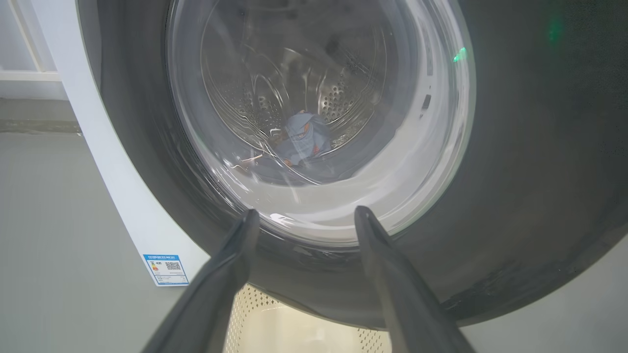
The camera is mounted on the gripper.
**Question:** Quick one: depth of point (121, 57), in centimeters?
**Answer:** 22.9 cm

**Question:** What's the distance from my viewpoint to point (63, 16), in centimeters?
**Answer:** 23.5 cm

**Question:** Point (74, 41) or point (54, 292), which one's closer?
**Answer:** Point (74, 41)

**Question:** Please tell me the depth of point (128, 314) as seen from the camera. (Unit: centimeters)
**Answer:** 47.3 cm

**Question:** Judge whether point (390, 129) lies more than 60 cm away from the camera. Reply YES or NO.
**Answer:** NO

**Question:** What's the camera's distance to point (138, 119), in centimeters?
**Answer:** 25.8 cm

